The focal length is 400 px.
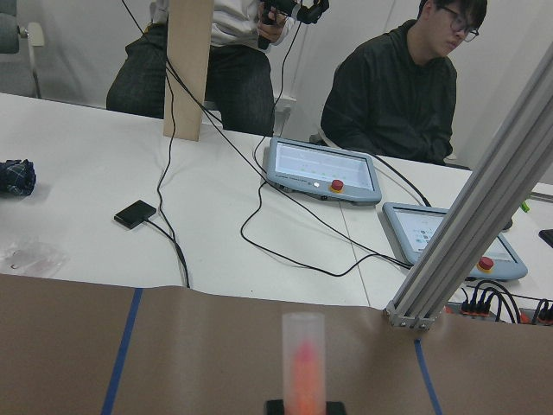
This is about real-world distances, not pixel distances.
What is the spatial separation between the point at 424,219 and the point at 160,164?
25.89 inches

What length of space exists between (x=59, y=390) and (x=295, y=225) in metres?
0.57

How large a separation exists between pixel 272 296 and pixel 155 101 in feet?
2.44

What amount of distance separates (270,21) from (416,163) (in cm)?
62.4

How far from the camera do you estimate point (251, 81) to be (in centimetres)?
128.6

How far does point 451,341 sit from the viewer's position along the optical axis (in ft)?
1.92

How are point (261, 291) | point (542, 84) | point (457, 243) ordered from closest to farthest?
point (542, 84) → point (457, 243) → point (261, 291)

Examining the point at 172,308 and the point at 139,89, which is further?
the point at 139,89

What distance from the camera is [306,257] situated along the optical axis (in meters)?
0.82

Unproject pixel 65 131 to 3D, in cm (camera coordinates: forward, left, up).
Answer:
(98.6, 52.0, 19.1)

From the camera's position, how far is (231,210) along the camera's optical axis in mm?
889

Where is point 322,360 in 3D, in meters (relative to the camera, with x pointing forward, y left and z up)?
(0.143, -0.016, -0.054)

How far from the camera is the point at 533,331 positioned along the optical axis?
0.64 meters

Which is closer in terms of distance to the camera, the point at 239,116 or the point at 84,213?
the point at 84,213

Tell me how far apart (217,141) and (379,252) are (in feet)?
1.76

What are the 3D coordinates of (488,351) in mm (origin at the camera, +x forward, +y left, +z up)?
(587, -311, -209)

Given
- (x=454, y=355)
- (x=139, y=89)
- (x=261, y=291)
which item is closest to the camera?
(x=454, y=355)

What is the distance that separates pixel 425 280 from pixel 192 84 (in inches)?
29.16

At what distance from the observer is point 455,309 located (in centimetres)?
77.4

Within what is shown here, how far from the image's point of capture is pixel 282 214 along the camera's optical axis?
0.92 m

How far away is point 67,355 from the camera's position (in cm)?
44.5

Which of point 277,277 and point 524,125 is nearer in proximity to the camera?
point 524,125

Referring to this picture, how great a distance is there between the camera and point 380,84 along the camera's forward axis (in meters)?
1.44
